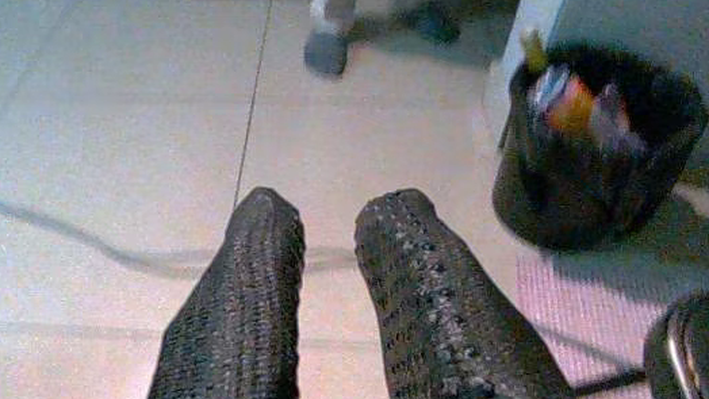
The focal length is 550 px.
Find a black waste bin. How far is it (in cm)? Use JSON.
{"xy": [597, 158], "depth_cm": 77.3}
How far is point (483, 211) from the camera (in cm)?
97.3
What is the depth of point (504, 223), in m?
0.972
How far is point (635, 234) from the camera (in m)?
0.964
